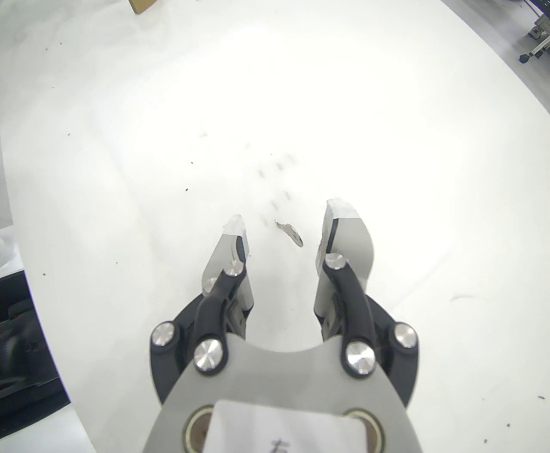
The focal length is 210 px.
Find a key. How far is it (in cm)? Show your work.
Position in the image: (290, 233)
Edges: (280, 222), (303, 243)
Apparent size = √((303 − 280)² + (243 − 222)²) = 31 px
True size ≈ 2.5 cm
Depth = focal length × true size / apparent size = 210 × 2.5 / 31 = 16.9 cm
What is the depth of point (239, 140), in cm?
18.8
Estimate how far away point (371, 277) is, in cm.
16.3
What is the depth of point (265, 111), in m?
0.199
